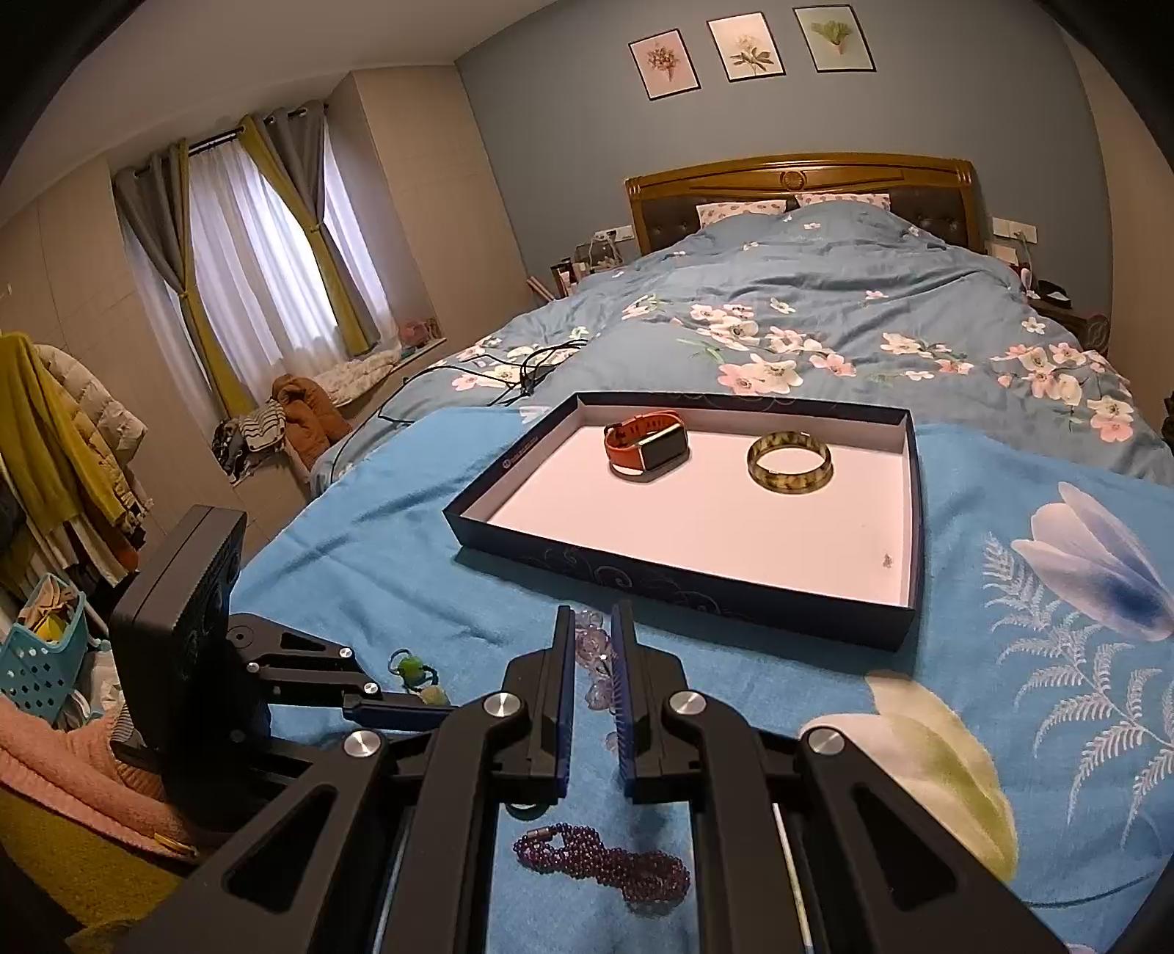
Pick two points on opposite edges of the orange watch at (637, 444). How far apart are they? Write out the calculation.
Real span ≈ 6.3 cm
Endpoints: (607, 456), (685, 427)
Apparent span = √((685 - 607)² + (456 - 427)²) = 83 px
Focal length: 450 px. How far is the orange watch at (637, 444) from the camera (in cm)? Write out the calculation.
Depth = focal length × real span / apparent span = 450 × 6.3 / 83 = 34.2 cm
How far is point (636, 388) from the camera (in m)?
0.60
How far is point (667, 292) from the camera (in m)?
0.92
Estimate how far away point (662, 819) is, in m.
0.15
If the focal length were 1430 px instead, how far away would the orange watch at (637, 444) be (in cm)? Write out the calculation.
Depth = focal length × real span / apparent span = 1430 × 6.3 / 83 = 108.5 cm
